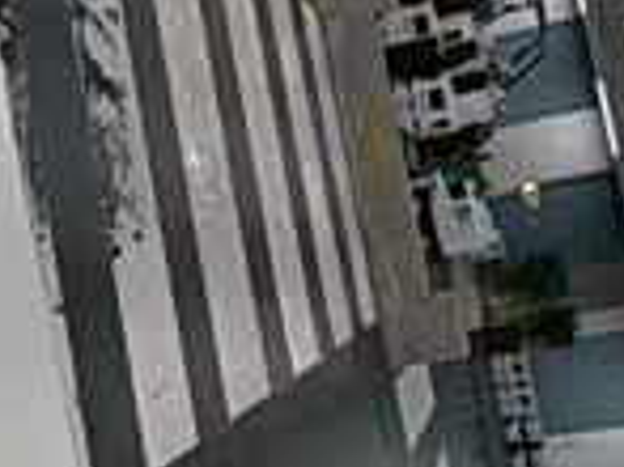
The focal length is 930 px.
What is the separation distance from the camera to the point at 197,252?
3.29m

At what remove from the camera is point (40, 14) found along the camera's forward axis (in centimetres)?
241.1

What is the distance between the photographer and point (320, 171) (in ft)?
18.42

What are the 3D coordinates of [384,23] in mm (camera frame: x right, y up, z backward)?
(654, 2003, -8823)

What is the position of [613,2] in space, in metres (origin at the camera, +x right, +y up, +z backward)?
(3.469, 2.722, -11.150)

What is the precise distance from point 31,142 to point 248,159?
1935mm

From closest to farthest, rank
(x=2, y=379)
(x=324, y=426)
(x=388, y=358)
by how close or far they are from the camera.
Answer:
(x=2, y=379) < (x=324, y=426) < (x=388, y=358)

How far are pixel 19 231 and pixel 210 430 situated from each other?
2479 millimetres

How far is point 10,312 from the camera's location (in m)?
0.66

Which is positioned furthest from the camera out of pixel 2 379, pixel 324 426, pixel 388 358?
pixel 388 358

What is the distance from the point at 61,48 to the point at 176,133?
0.82m

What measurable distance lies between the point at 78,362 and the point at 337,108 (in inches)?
179.71

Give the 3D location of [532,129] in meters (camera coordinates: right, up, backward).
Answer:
(3.309, 1.613, -14.574)

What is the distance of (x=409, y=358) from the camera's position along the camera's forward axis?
6.73 meters

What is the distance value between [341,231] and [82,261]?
139.46 inches

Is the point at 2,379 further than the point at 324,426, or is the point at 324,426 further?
the point at 324,426

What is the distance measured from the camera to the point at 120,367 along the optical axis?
2.51 m

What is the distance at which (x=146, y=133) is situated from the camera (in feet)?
9.84

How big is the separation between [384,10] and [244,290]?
391.8 cm

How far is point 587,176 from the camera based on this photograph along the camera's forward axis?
1444.9cm

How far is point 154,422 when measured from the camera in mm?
2677

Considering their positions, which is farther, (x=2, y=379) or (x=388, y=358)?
(x=388, y=358)
